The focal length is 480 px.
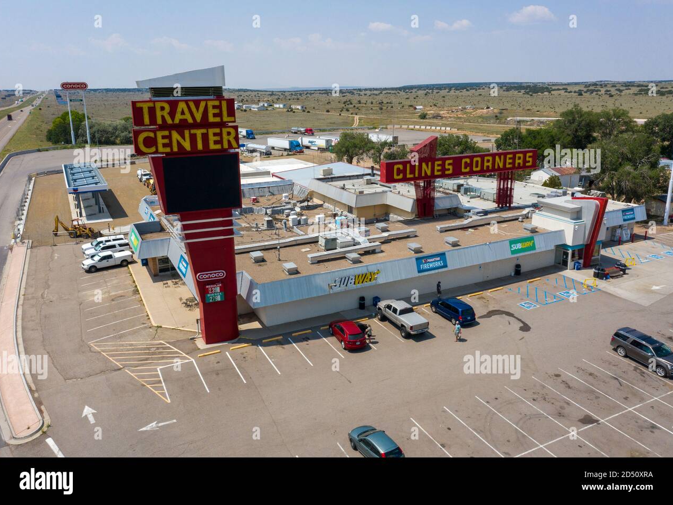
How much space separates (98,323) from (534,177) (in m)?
61.1

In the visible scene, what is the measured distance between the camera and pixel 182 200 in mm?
27106

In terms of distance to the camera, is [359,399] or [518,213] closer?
[359,399]

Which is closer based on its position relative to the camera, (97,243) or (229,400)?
(229,400)

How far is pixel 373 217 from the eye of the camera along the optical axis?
47.6 m

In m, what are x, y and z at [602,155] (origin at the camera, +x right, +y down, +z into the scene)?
(35.63, -13.00, 65.02)

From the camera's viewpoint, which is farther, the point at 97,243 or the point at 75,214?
the point at 75,214

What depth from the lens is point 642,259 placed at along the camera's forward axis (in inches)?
1744

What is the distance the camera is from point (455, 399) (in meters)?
24.0

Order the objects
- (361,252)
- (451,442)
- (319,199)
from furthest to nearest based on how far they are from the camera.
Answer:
(319,199) > (361,252) > (451,442)

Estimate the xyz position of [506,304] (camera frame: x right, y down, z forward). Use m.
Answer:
(12.33, 3.72, 35.04)

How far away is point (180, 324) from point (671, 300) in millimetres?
35135

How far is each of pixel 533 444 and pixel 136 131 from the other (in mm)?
24316

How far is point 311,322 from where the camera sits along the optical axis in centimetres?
3219

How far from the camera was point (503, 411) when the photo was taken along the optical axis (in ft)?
75.8

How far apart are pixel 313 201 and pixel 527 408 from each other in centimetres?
3440

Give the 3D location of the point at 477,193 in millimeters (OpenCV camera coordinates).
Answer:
(16002, -6715, 54788)

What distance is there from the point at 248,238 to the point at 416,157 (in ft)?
52.4

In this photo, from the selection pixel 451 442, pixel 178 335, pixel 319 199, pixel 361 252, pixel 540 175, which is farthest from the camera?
pixel 540 175

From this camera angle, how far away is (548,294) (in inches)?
1440

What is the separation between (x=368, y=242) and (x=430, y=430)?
1899 cm

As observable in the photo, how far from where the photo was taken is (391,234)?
3991cm

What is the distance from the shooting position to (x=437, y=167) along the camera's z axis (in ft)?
140
